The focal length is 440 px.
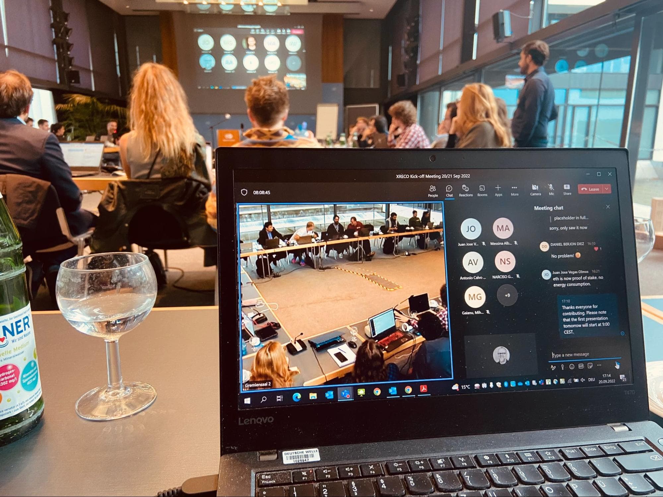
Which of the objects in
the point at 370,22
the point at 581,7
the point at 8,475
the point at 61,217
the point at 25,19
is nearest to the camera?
the point at 8,475

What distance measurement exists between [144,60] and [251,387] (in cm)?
900

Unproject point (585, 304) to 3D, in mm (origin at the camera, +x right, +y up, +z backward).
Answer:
(276, -61, -480)

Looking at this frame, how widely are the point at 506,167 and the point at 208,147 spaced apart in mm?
2807

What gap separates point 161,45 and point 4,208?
8.64 meters

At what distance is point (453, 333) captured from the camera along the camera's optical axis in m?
0.47

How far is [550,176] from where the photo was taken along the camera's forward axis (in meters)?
0.50

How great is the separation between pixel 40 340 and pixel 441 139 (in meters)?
3.37

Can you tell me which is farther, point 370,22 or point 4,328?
point 370,22

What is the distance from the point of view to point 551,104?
288 centimetres

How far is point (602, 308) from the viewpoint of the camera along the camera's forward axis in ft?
1.59

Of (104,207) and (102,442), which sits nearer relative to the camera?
(102,442)

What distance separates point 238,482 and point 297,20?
839cm

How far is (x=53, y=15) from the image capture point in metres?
4.47

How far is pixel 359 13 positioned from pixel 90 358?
28.8ft

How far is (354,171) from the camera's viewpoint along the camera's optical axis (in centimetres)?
48

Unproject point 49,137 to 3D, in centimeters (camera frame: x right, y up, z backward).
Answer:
(-122, 48, -191)

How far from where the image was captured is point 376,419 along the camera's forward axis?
0.44 meters

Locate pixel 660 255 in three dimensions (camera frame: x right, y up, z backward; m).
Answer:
(0.85, -0.02, -1.14)

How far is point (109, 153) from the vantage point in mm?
3488

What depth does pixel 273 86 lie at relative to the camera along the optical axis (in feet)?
6.59

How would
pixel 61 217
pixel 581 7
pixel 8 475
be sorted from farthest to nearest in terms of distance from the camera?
pixel 581 7, pixel 61 217, pixel 8 475

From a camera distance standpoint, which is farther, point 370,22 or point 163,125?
point 370,22
